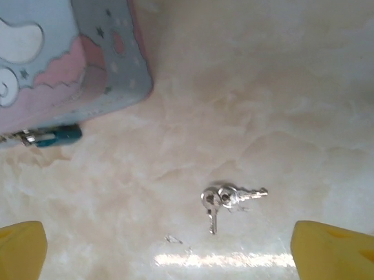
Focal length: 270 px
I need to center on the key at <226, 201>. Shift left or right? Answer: right
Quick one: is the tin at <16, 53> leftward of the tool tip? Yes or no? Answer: Yes.
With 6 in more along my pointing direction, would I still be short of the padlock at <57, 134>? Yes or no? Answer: No.
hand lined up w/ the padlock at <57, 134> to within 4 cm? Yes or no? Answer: No.
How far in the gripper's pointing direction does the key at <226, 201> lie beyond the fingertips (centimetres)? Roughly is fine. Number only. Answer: 7
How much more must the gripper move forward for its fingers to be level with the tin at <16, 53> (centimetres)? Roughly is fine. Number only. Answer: 7
